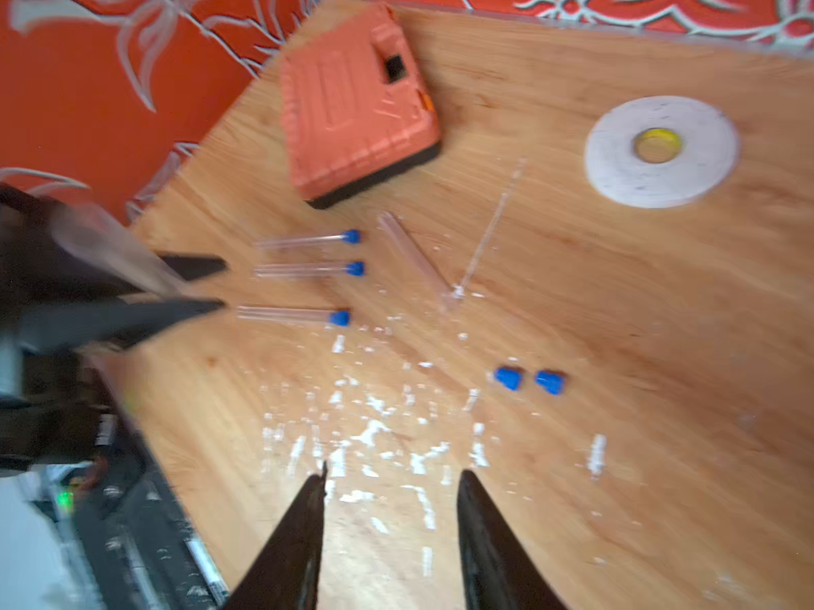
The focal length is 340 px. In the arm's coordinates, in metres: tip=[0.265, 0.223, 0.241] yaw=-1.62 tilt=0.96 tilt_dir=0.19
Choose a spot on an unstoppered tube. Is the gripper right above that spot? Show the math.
Unstoppered tube: at (411, 256)
Going straight down, the gripper lands at: (477, 482)
Error right in the picture ~ -0.055 m
Error up in the picture ~ 0.214 m
Picture right, in the arm's axes = (cos(yaw), sin(yaw)) = (cos(-1.62), sin(-1.62)) = (-0.049, -0.999)
Picture up, in the arm's axes = (-sin(yaw), cos(yaw)) = (0.999, -0.049)
Move = error right * picture right + error up * picture up = -0.055 * (-0.049, -0.999) + 0.214 * (0.999, -0.049) = (0.216, 0.044) m
Target = tip + move = (0.265, 0.223) + (0.216, 0.044) = (0.481, 0.267) m
Length of the move = sqrt(0.216**2 + 0.044**2) = 0.220 m
Lined up (within 0.02 m)? 0.220 >= 0.02, so no
